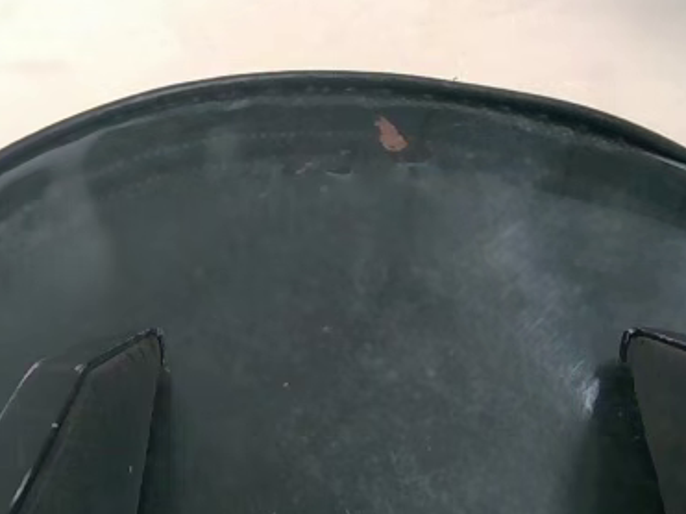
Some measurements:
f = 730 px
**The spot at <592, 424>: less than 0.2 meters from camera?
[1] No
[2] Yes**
2

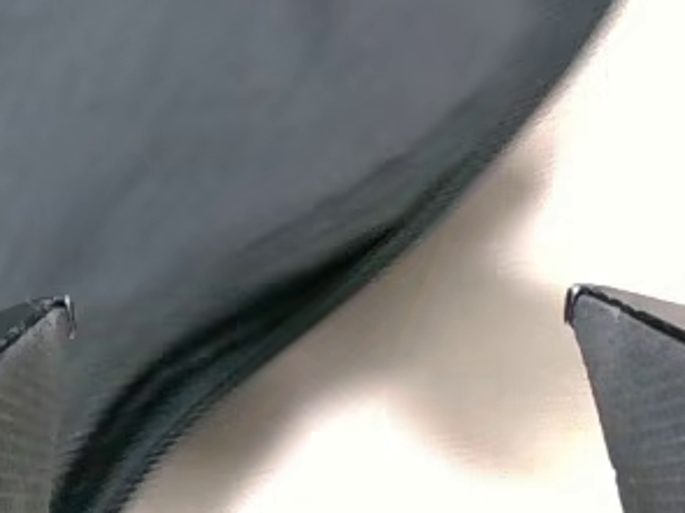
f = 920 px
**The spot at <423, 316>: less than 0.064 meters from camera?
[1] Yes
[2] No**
2

